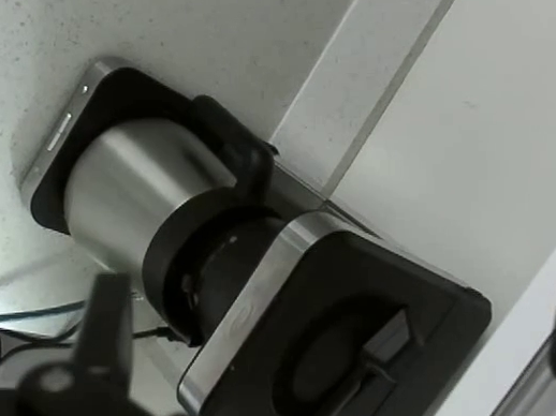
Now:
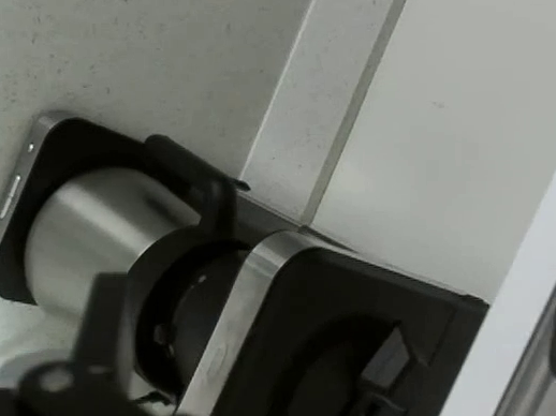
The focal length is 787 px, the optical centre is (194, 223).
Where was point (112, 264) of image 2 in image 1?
[147, 210]
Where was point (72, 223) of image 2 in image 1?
[114, 166]
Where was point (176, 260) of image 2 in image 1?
[210, 218]
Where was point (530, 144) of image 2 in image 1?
[550, 155]
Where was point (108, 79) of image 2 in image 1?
[164, 33]
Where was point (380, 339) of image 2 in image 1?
[386, 318]
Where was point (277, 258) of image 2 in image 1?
[309, 236]
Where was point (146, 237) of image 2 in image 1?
[182, 191]
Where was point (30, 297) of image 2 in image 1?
[64, 227]
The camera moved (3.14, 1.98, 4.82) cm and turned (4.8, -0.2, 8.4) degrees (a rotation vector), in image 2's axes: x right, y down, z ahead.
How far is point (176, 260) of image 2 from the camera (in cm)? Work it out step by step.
Same point in image 1: (210, 218)
Lens distortion: small
With the camera's turn undone = (210, 218) rotated by (-4.8, 0.2, -8.4) degrees = (217, 281)
Shift in x = 217 - 176 = 41 px
Pixels from centre = 217 - 194 = 23 px
Depth = (focal length * move right - pixels from centre * move ahead) / shift = (787 * 3.14 - 23 * 4.82) / 41 = (2471.18 - 110.86) / 41 = 2360.32 / 41 = 57.6 cm
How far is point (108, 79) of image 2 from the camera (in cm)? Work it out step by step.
Same point in image 1: (164, 33)
Lens distortion: small
With the camera's turn undone = (164, 33) rotated by (-4.8, 0.2, -8.4) degrees = (145, 107)
Shift in x = 145 - 108 = 37 px
Pixels from centre = 145 - 194 = -49 px
Depth = (focal length * move right - pixels from centre * move ahead) / shift = (787 * 3.14 - (-49) * 4.82) / 37 = (2471.18 - (-236.18)) / 37 = 2707.36 / 37 = 73.2 cm
